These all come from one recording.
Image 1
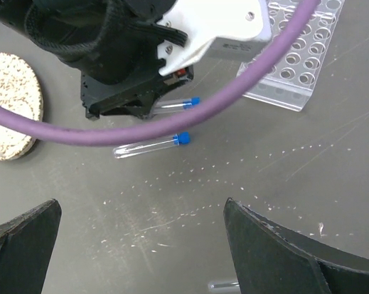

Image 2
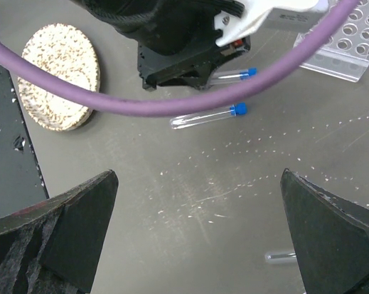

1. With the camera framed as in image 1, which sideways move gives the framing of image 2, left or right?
left
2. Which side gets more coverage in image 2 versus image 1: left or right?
left
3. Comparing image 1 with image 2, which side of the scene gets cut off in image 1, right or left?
left
